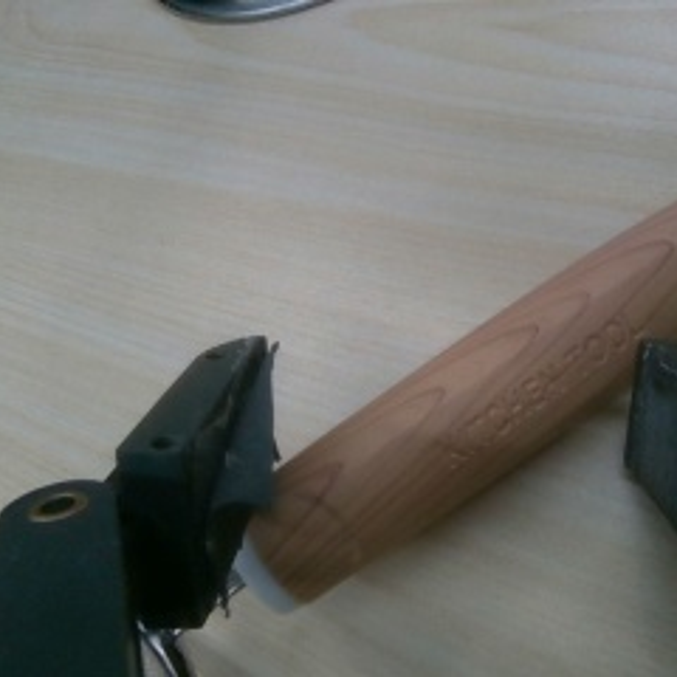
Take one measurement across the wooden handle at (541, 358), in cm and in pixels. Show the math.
Physical size ≈ 2.1 cm
Edge pixels: (506, 308), (577, 409)
Size in pixels = √((577 − 506)² + (409 − 308)²) = 123 px
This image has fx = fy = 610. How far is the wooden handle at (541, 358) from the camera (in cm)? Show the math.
Depth = focal length × physical size ÷ size in pixels = 610 × 2.1 ÷ 123 = 10.4 cm
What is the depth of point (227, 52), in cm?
19.3
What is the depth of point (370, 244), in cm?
14.8
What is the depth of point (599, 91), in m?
0.146
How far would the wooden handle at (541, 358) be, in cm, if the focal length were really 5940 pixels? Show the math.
Depth = focal length × physical size ÷ size in pixels = 5940 × 2.1 ÷ 123 = 101.4 cm
